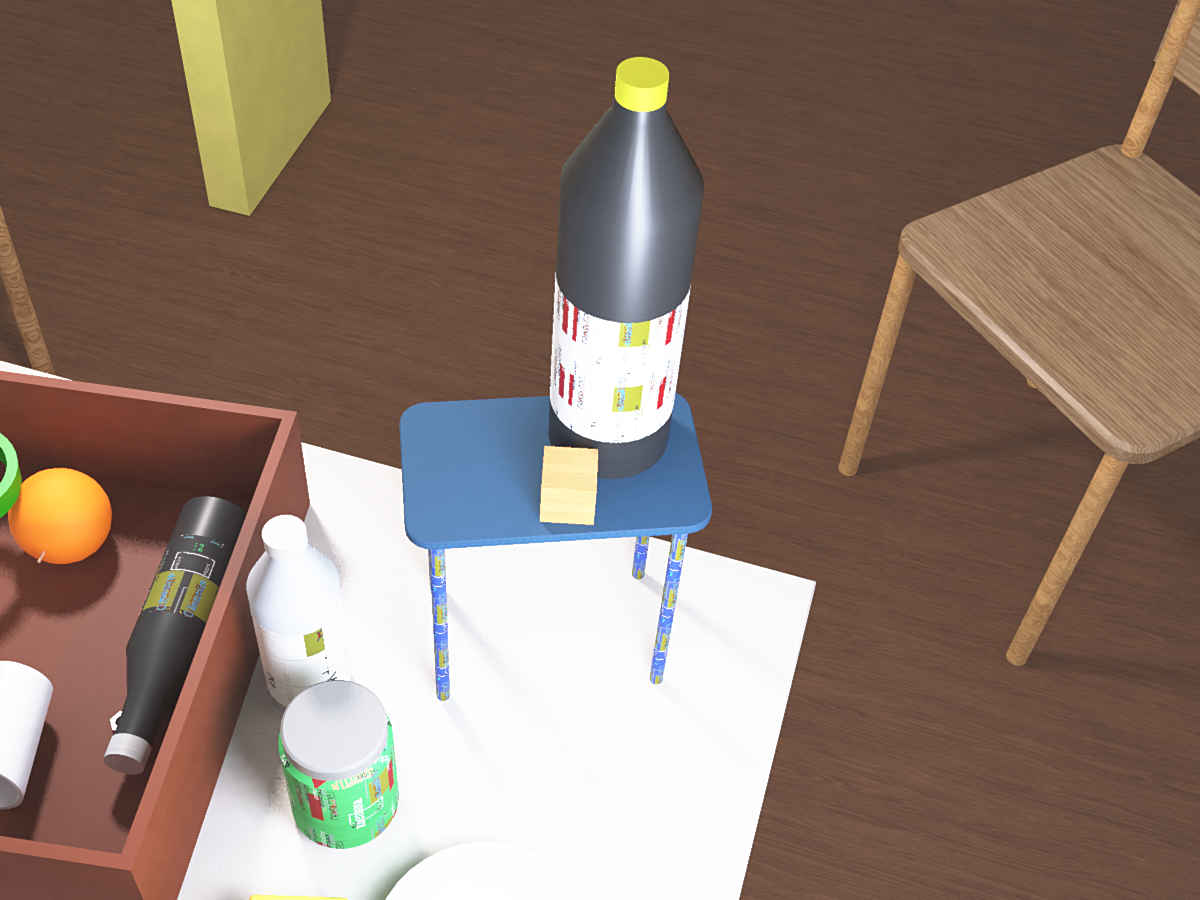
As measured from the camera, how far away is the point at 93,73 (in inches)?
107.53

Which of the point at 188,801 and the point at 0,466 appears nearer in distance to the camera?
the point at 188,801

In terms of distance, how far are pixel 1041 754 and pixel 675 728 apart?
925 millimetres

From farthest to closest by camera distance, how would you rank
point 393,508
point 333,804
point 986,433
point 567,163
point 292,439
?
1. point 986,433
2. point 393,508
3. point 292,439
4. point 333,804
5. point 567,163

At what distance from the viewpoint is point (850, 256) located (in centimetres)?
252.3

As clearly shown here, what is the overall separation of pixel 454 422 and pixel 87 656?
37.0cm

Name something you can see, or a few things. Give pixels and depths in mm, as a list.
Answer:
- bottle [296,613]: 1042 mm
- cube [569,485]: 988 mm

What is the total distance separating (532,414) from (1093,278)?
102.1 cm

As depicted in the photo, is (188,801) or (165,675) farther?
(165,675)

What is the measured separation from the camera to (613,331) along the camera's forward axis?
930 mm

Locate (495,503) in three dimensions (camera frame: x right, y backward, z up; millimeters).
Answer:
(-73, -1022, -37)

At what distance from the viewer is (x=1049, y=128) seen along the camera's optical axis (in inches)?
110.01

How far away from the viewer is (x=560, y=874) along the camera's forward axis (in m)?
1.044

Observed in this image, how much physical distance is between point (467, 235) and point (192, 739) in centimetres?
157.6

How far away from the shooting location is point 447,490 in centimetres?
102.7

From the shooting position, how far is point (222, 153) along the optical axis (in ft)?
7.892

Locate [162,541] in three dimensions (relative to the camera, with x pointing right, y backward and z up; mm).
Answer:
(-372, -1248, -78)

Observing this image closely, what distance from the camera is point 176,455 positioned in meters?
1.246
